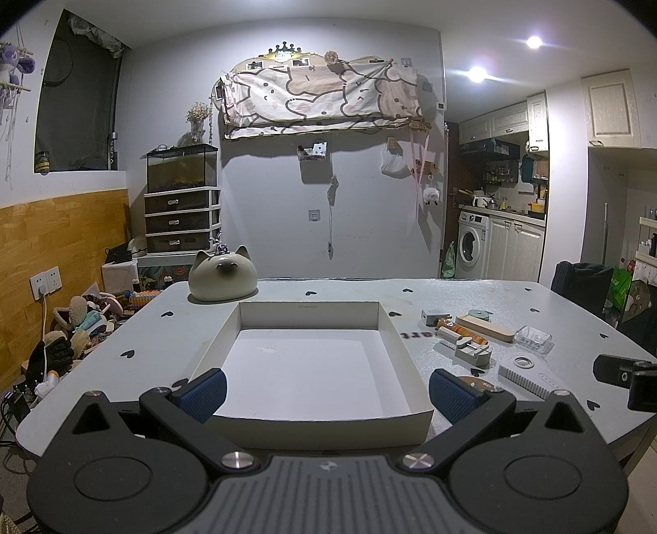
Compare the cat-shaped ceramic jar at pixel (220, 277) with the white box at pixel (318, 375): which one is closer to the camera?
the white box
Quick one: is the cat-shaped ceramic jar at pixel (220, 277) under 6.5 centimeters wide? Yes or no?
no
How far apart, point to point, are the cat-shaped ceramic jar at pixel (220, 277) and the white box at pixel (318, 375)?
38.6 centimeters
